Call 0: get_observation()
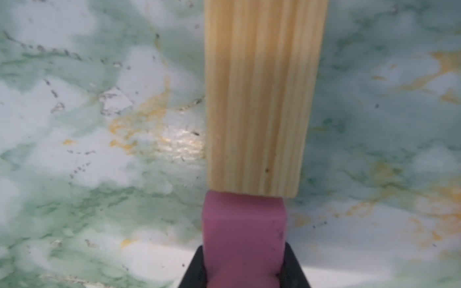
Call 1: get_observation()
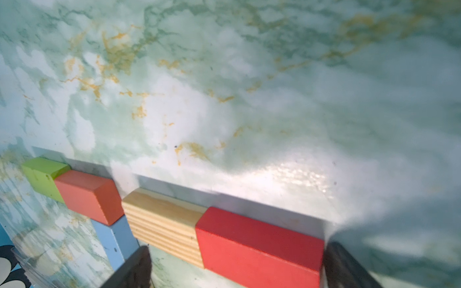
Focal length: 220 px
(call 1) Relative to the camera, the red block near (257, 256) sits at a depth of 9.9 cm.
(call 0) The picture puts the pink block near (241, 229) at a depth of 7.4 cm.
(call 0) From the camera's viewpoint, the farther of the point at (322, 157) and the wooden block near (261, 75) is the point at (322, 157).
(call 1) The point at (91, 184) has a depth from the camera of 16.2 cm.
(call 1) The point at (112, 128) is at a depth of 13.7 cm.
